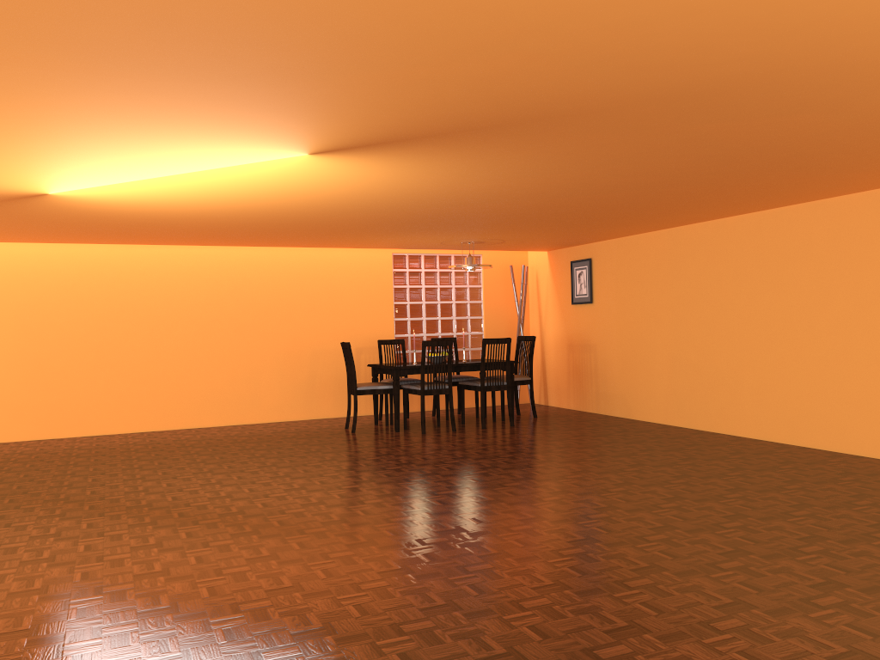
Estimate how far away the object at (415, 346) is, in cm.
700.3
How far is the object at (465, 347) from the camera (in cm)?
729.7
